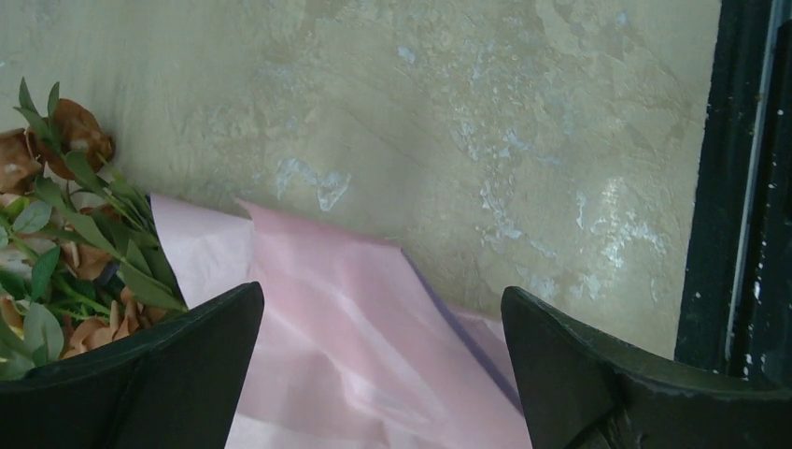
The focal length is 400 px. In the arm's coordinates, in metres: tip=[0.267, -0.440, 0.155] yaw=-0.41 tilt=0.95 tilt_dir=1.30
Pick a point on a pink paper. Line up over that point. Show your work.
Pink paper: pixel (355, 355)
Where the gripper would land: (395, 288)
Offset right in the image ≈ -0.030 m
Offset up in the image ≈ -0.039 m
Image right, in the arm's axes = (cos(yaw), sin(yaw)) = (cos(-0.41), sin(-0.41)) = (0.917, -0.399)
Image up, in the arm's axes = (-sin(yaw), cos(yaw)) = (0.399, 0.917)
Move = offset right × image right + offset up × image up = -0.030 × (0.917, -0.399) + (-0.039) × (0.399, 0.917) = (-0.043, -0.024) m
New position = tip + move = (0.267, -0.440) + (-0.043, -0.024) = (0.224, -0.464) m
Distance to move = √((-0.043)² + (-0.024)²) = 0.049 m
Lined up already (within 0.02 m)? 0.049 ≥ 0.02, so no
